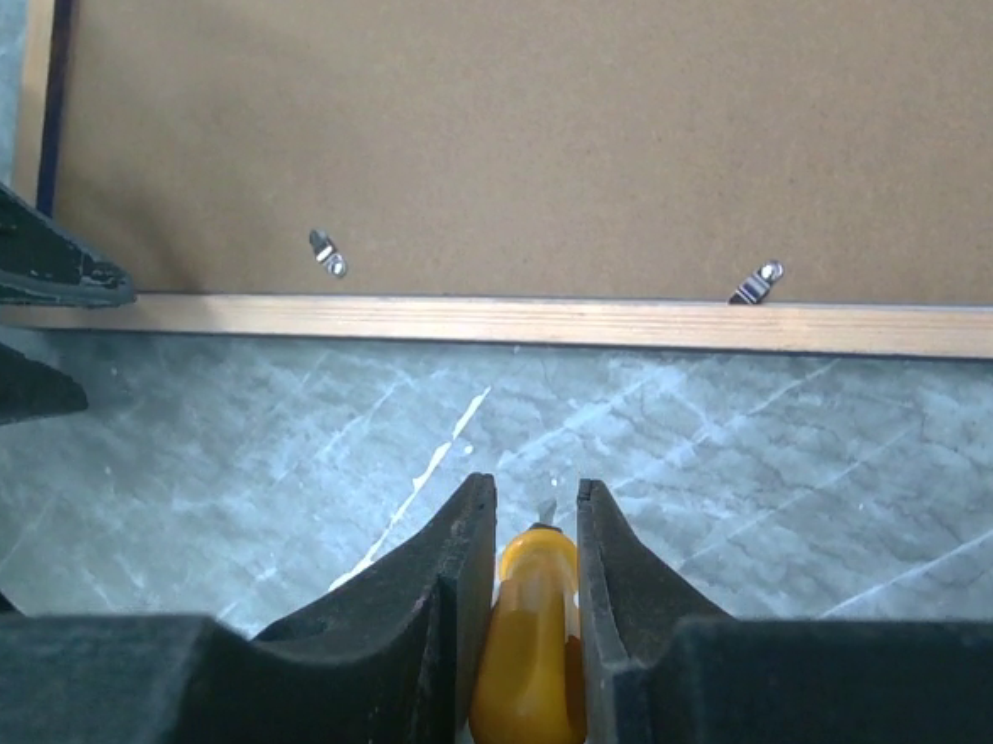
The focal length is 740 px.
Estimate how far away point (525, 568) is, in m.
0.126
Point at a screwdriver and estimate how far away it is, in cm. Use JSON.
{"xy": [525, 714], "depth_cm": 9.5}
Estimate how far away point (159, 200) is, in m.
0.316
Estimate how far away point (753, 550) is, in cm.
25.9
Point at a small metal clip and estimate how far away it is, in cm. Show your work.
Location: (755, 288)
Opposite edges: (743, 303), (777, 261)
Apparent size = sqrt((777 - 743)^2 + (303 - 261)^2) = 54 px
True size ≈ 1.8 cm
Depth = focal length * true size / apparent size = 740 * 1.8 / 54 = 24.7 cm
